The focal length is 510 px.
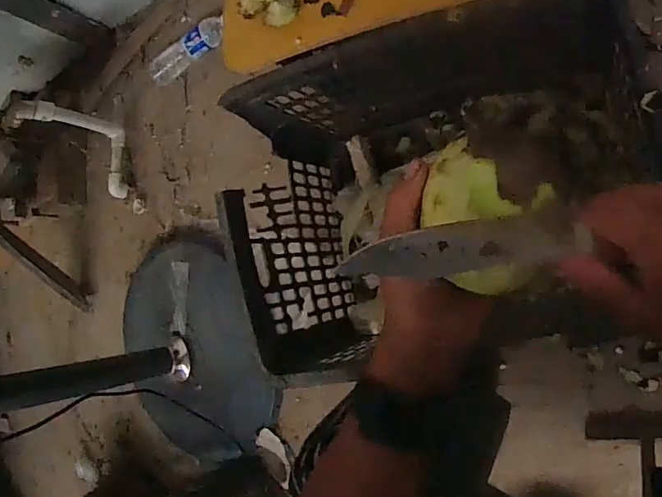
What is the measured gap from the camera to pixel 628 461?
23.35 inches

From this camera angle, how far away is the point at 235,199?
622mm

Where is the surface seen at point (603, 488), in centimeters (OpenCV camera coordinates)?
(37.0, 36.9, 61.0)

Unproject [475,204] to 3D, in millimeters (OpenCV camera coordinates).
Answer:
(69, -21, 232)

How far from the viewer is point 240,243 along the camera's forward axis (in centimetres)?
60.7

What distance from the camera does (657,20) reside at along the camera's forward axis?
1.911 ft

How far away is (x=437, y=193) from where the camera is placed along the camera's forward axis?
0.252 m

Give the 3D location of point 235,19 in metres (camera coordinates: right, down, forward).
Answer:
(-0.140, -0.269, 0.577)

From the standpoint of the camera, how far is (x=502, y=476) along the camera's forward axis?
2.350 ft

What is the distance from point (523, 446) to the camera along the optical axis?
691 millimetres

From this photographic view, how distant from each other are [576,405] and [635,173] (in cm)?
34.9

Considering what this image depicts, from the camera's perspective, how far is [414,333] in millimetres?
294

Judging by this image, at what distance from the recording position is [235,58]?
582mm
